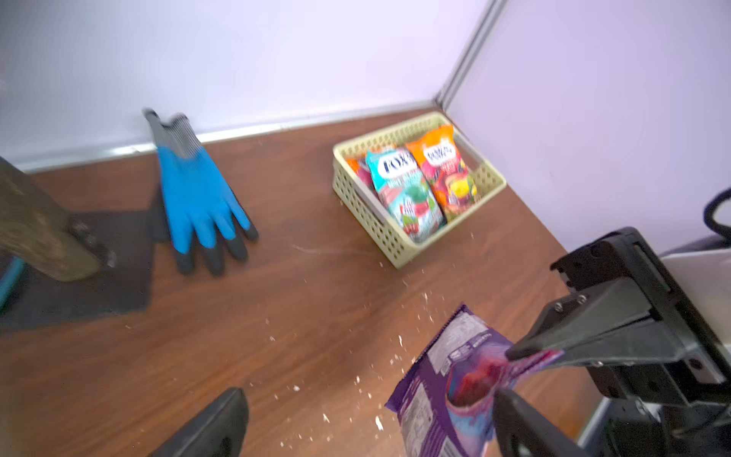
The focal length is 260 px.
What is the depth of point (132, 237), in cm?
35.0
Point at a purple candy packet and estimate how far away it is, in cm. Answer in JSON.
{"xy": [442, 397], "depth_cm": 18.1}
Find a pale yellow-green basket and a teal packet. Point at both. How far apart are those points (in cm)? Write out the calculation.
Pale yellow-green basket: at (356, 195), depth ≈ 42.9 cm
Teal packet: at (399, 181), depth ≈ 42.1 cm
Offset across the image ≈ 7.5 cm
Depth offset = 42.9 − 42.1 = 0.8 cm
Total distance = √(offset across the image² + depth offset²) = √(7.5² + 0.8²) = 7.5 cm
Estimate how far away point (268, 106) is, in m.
0.512
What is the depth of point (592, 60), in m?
0.502
